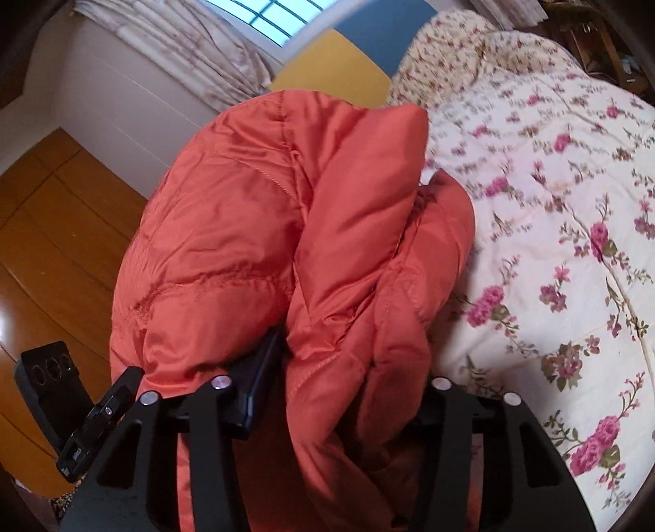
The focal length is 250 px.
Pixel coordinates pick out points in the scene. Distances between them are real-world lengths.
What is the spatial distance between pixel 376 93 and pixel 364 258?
94.4 centimetres

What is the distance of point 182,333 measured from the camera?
8.6cm

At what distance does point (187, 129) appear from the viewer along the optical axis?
1185 millimetres

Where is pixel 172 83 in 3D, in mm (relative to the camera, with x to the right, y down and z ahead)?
(-901, -1111, 933)

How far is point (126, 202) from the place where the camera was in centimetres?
139.3

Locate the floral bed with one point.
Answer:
(552, 204)

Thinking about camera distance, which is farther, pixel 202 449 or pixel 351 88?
pixel 351 88

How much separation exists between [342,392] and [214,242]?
0.079 meters

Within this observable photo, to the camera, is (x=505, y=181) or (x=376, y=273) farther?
(x=505, y=181)

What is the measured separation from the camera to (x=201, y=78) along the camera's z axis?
842 millimetres

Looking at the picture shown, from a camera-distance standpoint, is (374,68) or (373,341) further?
(374,68)

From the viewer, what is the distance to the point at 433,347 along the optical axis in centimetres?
15.6

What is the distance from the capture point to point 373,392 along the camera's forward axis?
0.075 m

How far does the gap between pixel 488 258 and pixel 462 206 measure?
76mm

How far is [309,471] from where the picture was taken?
2.37 inches

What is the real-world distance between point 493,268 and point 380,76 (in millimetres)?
917

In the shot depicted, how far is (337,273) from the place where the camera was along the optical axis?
0.096m

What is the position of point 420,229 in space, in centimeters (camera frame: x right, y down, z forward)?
(4.0, -1.9, 10.2)
